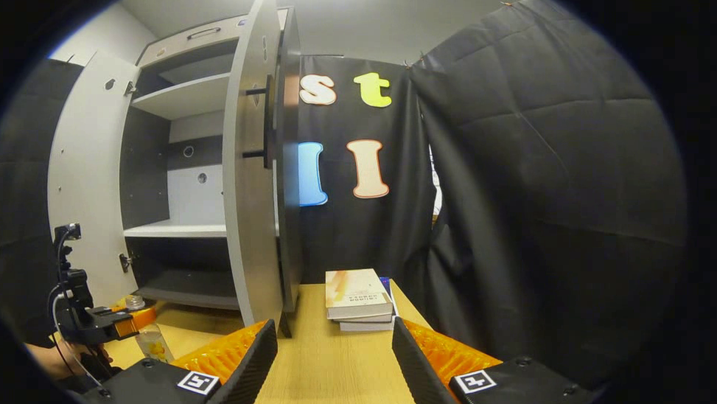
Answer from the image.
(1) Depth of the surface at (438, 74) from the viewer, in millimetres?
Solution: 922 millimetres.
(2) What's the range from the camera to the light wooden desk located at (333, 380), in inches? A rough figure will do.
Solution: 14 inches.
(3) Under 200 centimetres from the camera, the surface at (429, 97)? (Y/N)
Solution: Y.
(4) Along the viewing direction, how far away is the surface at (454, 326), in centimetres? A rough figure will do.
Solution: 78 centimetres.
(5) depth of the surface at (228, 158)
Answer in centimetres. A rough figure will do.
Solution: 23 centimetres.
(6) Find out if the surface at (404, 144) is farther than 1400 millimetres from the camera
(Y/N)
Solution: N.
